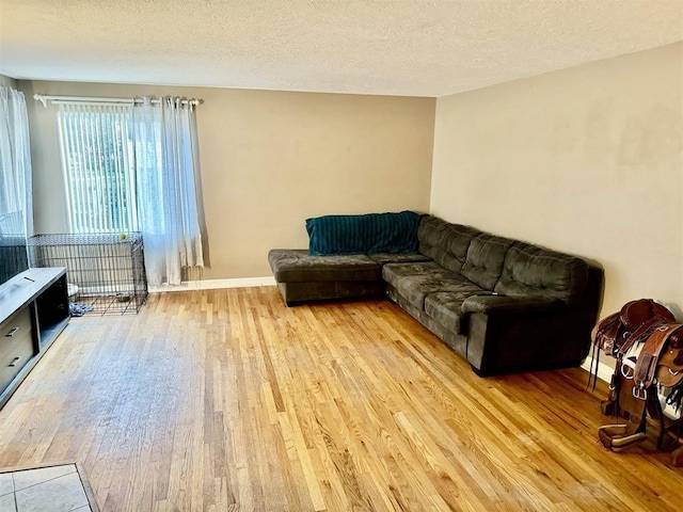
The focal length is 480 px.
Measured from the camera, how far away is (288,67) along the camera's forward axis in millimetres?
3533

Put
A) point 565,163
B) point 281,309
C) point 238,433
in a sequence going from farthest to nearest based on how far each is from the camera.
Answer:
1. point 281,309
2. point 565,163
3. point 238,433

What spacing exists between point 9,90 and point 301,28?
3.13 m

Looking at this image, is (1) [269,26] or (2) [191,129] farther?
(2) [191,129]

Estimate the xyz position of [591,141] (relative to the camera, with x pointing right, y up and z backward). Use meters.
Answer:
(1.72, 0.79, -3.28)

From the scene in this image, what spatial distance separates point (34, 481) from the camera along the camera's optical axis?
220 cm

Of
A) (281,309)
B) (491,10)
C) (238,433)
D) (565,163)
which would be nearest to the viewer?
(491,10)

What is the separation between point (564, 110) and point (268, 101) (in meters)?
2.88

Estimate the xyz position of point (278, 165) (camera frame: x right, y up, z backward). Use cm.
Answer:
(-69, 98, -516)

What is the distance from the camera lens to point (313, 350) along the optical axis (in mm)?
3711

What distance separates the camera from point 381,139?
5379 millimetres

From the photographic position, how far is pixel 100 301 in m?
4.79

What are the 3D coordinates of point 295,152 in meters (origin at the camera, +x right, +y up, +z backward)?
(-0.50, 1.13, -5.18)

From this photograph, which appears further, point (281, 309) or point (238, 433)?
point (281, 309)

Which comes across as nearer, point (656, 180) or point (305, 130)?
point (656, 180)

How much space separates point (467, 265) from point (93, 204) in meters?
3.70

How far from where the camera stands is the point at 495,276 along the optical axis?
154 inches

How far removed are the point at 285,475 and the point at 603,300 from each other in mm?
2429

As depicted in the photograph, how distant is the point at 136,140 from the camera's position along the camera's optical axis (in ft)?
15.3

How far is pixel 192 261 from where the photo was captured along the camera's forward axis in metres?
5.05

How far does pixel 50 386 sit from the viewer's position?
10.1ft

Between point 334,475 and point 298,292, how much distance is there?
2529mm

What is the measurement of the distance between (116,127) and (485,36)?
12.0 feet
